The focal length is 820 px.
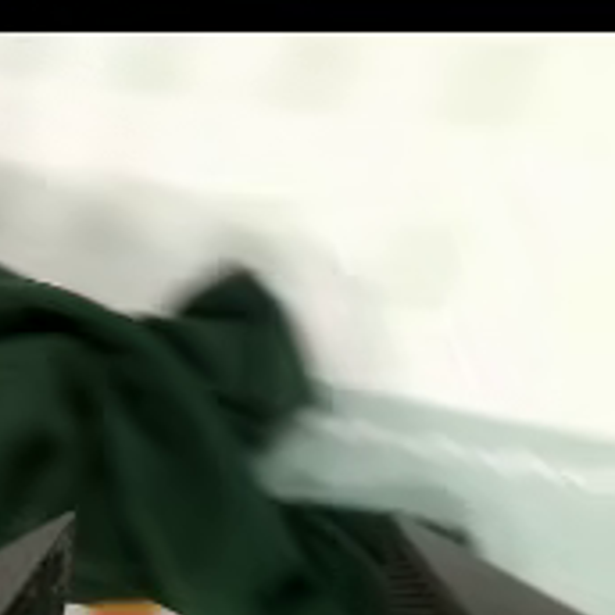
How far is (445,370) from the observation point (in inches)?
14.62

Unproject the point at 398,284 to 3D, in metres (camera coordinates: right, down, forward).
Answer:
(0.041, -0.010, 0.377)

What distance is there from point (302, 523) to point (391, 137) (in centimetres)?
17.8

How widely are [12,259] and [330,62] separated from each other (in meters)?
0.20

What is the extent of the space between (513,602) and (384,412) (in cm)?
23.7

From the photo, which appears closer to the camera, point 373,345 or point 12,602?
point 12,602

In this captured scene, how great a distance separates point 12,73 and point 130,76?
0.07m

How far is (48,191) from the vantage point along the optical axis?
42.7cm

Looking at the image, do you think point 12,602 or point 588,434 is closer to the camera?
point 12,602

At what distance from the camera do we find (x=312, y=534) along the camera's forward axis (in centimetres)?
36.5

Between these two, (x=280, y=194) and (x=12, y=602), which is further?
(x=280, y=194)

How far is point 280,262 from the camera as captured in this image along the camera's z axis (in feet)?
1.29

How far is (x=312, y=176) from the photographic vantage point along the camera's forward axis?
38.8 centimetres

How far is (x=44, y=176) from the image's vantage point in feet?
1.40

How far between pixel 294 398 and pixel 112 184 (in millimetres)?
146

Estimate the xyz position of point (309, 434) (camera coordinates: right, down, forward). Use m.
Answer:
(0.001, 0.060, 0.389)

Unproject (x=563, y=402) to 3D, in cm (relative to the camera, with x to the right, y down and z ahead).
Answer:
(10.7, 4.0, 35.7)

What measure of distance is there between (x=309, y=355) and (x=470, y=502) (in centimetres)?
9.8

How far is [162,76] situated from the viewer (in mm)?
408

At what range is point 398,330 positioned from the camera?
377mm

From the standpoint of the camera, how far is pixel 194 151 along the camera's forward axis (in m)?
0.41
